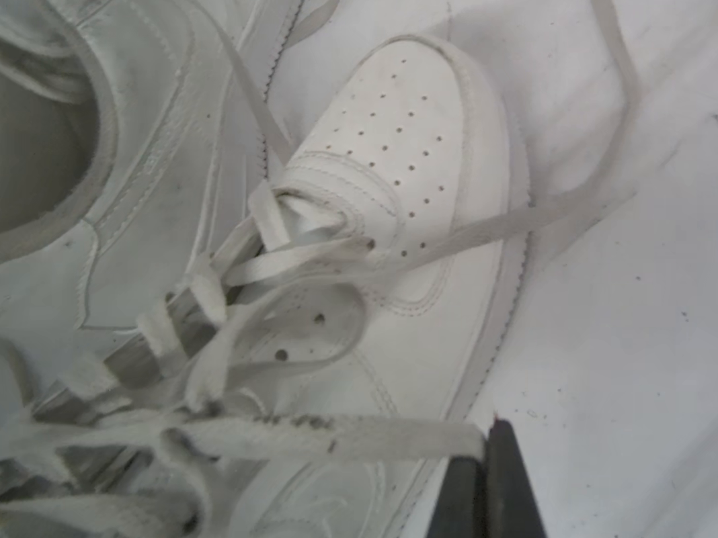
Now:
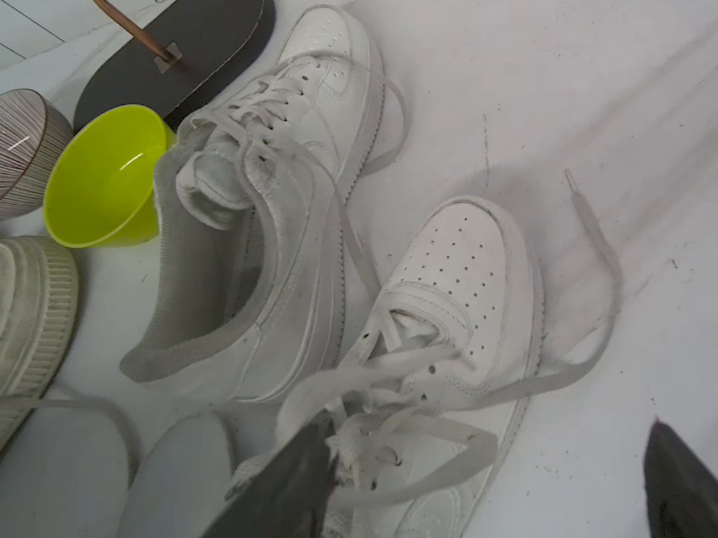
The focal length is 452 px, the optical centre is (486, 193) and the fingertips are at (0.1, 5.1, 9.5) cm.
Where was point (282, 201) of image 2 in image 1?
[116, 41]
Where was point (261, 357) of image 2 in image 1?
[109, 271]
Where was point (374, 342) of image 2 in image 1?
[245, 238]
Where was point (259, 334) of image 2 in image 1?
[96, 236]
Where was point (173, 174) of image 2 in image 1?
out of view
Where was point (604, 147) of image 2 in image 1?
out of view
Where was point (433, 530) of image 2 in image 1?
[335, 516]
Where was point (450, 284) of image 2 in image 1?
[373, 152]
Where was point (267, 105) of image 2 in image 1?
out of view
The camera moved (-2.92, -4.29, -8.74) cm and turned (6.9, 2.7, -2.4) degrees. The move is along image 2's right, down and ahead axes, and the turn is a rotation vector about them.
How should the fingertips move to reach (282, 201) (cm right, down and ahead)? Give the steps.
In image 1: (116, 41)
Lens distortion: small
Without the rotation = (116, 41) rotated by (-6.9, -2.7, 2.4) degrees = (99, 79)
Parallax in x = 99 - 282 = -183 px
Pixels from centre = 99 - 486 = -387 px
Depth = (focal length · move right - pixels from centre · move ahead) / parallax = (452 · (-2.92) - (-387) · (-8.74)) / (-183) = (-1319.84 - 3382.38) / (-183) = -4702.22 / (-183) = 25.7 cm
Right of the camera = (x - centre x) · depth / focal length = (282 - 486) · 25.7 / 452 = -11.6 cm
Down from the camera = (y - centre y) · depth / focal length = (201 - 193) · 25.7 / 452 = 0.5 cm
From the fingertips = (right, down, depth) - fingertips = (-11.6, 0.5, 25.7) - (0.1, 5.1, 9.5) = (-11.7, -4.6, 16.2) cm
Between the fingers? no
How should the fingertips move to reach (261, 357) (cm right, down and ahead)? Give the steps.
In image 1: (109, 271)
Lens distortion: small
Without the rotation = (109, 271) rotated by (-6.9, -2.7, 2.4) degrees = (56, 316)
Parallax in x = 56 - 261 = -205 px
Pixels from centre = 56 - 486 = -430 px
Depth = (focal length · move right - pixels from centre · move ahead) / parallax = (452 · (-2.92) - (-430) · (-8.74)) / (-205) = (-1319.84 - 3758.2) / (-205) = -5078.04 / (-205) = 24.8 cm
Right of the camera ≈ -12.3 cm
Down from the camera ≈ 8.4 cm
From the fingertips = (right, down, depth) - fingertips = (-12.3, 8.4, 24.8) - (0.1, 5.1, 9.5) = (-12.4, 3.3, 15.3) cm
Between the fingers? no
